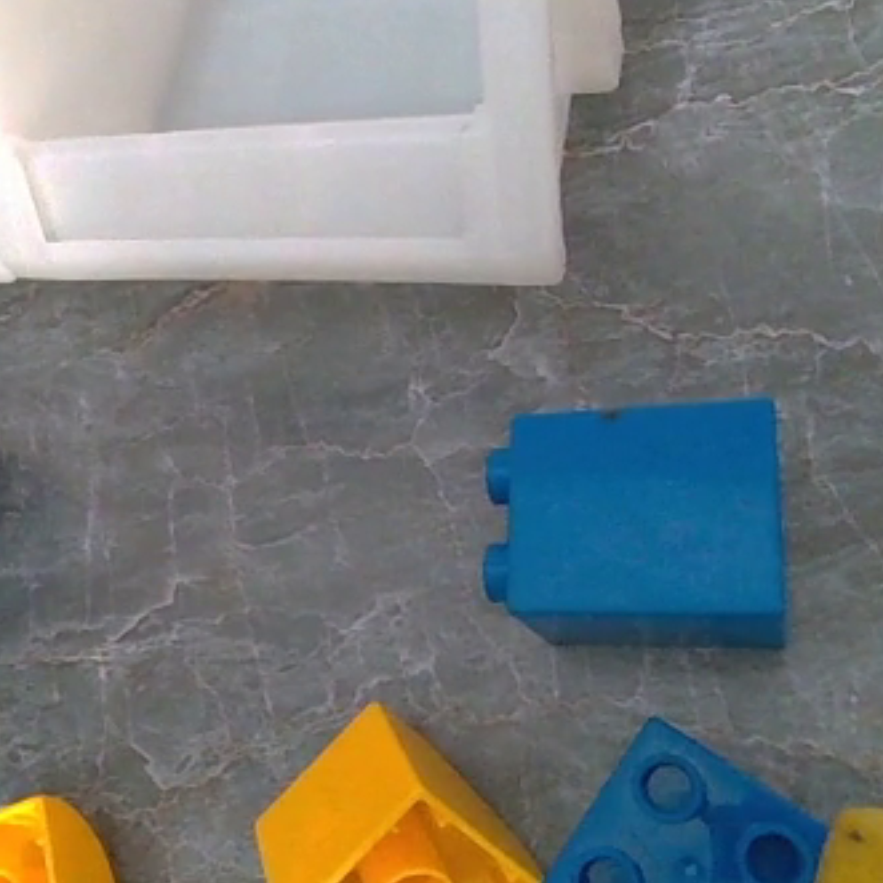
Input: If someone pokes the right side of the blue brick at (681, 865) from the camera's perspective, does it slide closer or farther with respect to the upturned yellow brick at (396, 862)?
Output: Closer.
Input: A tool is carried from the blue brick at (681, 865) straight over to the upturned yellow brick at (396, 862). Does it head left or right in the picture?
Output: Left.
